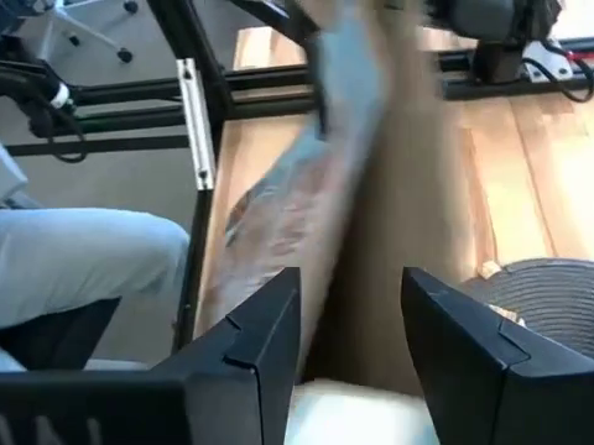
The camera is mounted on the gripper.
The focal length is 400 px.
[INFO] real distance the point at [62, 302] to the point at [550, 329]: 716 mm
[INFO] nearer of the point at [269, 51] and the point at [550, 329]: the point at [550, 329]
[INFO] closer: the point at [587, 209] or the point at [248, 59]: the point at [587, 209]
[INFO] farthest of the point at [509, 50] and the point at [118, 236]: the point at [118, 236]
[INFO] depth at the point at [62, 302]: 698 mm
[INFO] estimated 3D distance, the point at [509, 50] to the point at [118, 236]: 639 mm
